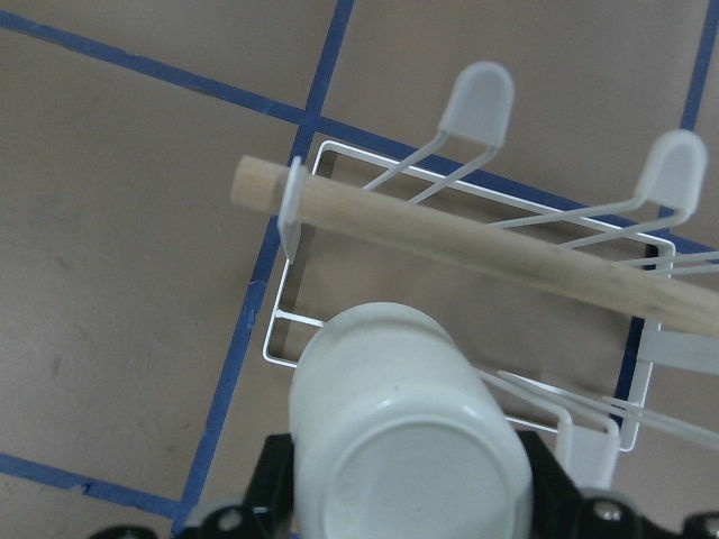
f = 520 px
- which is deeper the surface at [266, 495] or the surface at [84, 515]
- The surface at [84, 515].
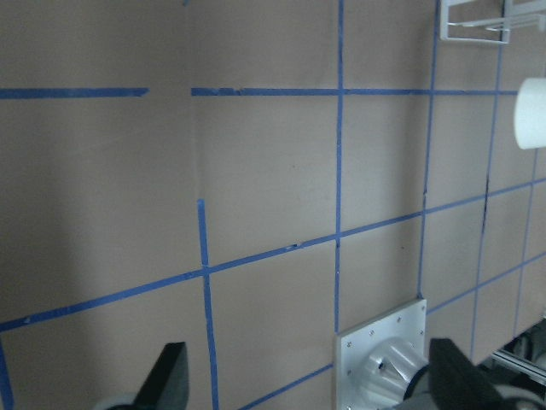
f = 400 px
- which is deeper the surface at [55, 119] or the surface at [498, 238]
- The surface at [498, 238].
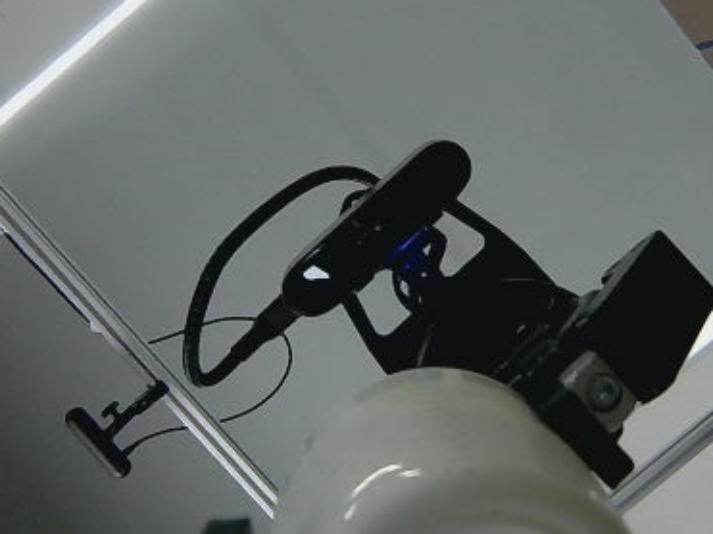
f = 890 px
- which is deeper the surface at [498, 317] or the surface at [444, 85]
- The surface at [444, 85].
